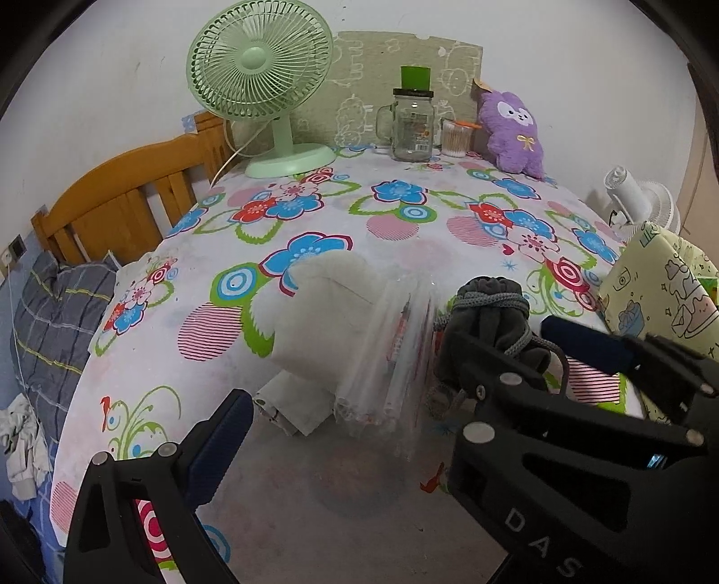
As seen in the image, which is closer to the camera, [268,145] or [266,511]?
[266,511]

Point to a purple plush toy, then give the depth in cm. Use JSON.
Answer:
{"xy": [517, 130], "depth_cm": 40.1}

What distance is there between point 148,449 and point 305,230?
248mm

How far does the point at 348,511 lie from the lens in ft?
0.357

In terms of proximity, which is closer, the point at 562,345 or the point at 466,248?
the point at 562,345

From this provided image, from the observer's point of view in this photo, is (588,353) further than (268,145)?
No

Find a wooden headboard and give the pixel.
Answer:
(135,189)

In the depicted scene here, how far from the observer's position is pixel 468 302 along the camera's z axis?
0.130 meters

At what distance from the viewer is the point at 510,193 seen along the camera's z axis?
36.2 centimetres

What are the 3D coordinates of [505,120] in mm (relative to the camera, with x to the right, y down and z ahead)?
(292, -395, 403)

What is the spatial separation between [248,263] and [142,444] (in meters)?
0.182

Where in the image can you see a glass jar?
(411, 126)

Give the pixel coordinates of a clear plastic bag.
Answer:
(386,359)

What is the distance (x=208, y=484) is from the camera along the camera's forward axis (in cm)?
6.6

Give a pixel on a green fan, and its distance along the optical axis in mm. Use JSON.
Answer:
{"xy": [265, 90], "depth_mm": 277}

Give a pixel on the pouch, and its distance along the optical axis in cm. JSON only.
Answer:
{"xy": [490, 310], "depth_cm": 12.6}

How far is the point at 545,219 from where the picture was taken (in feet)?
1.007

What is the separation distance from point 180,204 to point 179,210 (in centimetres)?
1.7

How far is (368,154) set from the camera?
0.484 meters

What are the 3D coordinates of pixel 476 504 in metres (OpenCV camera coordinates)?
(0.027, 0.044, 0.049)

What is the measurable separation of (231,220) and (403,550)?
36.6 cm

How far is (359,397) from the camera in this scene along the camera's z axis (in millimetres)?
103

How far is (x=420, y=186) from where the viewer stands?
0.357m
